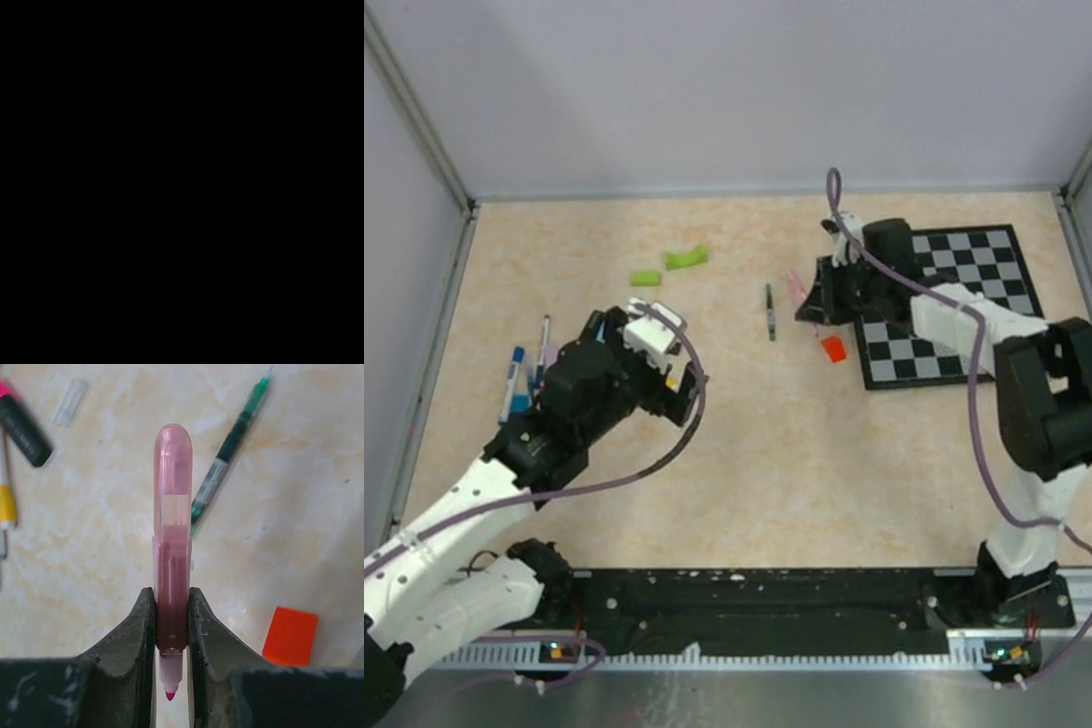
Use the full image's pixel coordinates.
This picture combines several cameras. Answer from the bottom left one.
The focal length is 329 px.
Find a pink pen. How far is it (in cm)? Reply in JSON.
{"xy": [172, 478], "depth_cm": 10.6}
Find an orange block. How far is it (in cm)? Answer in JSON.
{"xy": [290, 634], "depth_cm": 19.4}
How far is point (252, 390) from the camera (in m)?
0.214
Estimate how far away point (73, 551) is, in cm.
28.1
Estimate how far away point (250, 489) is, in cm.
21.5
